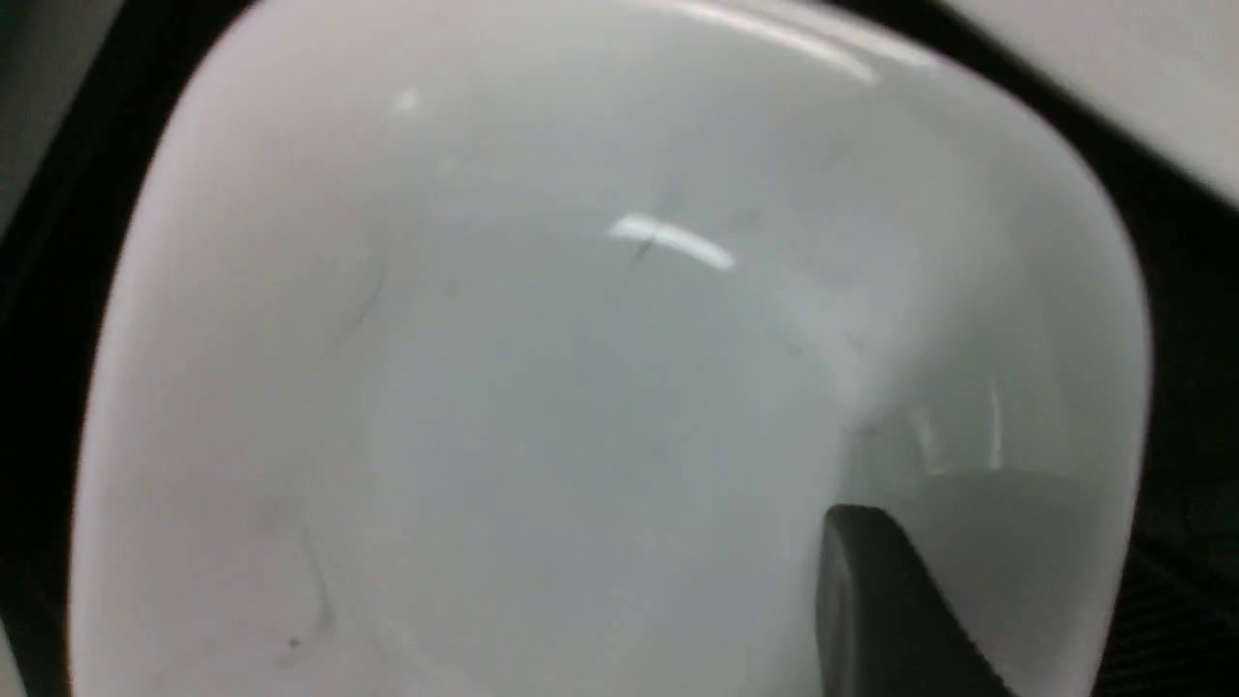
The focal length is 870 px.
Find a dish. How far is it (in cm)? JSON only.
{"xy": [532, 387], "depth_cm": 13.7}
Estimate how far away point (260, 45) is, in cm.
12.5
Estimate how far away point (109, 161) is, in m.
0.132
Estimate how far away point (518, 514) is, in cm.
13.8
